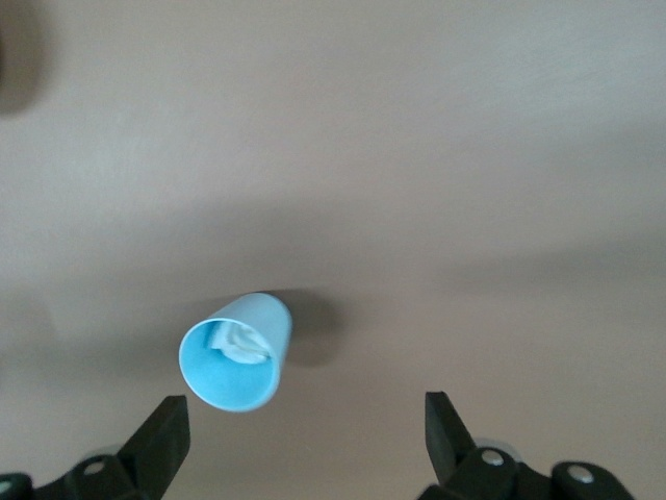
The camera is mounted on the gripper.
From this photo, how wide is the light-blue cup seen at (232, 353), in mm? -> roughly 77 mm
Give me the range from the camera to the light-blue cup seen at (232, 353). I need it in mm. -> roughly 336 mm
